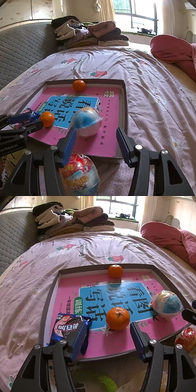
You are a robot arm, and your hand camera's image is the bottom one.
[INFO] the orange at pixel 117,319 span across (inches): 1.5
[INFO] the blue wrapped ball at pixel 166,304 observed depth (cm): 13.8
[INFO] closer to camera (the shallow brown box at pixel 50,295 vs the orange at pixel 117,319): orange
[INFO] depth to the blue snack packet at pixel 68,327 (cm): 12.3
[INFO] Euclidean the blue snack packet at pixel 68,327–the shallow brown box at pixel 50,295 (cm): 9.3
